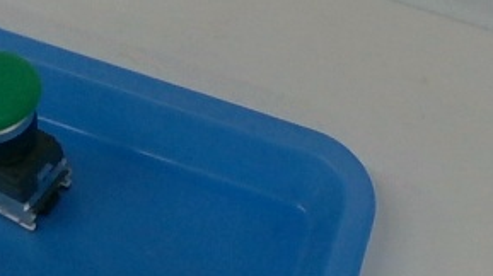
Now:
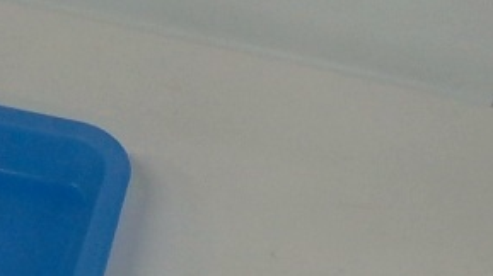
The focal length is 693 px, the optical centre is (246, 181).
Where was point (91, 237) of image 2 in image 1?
out of view
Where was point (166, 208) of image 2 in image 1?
[407, 247]
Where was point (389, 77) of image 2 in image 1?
out of view
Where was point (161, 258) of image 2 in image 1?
out of view
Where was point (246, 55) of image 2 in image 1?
out of view
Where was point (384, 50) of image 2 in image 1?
out of view
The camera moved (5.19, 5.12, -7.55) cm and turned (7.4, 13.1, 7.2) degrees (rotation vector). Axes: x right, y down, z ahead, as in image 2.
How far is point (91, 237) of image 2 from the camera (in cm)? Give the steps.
Same point in image 1: out of view, so can't triangulate
Estimated depth ~ 33.5 cm
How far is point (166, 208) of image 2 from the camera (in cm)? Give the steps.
Same point in image 1: (407, 247)
Lens distortion: small
With the camera's turn undone = (407, 247) rotated by (-7.4, -13.1, -7.2) degrees = (260, 325)
Shift in y = 325 - 208 = 117 px
Pixels from centre = 325 - 181 = 144 px
Depth = (focal length * move down - pixels from centre * move ahead) / shift = (693 * 5.12 - 144 * (-7.55)) / 117 = (3548.16 - (-1087.2)) / 117 = 4635.36 / 117 = 39.6 cm
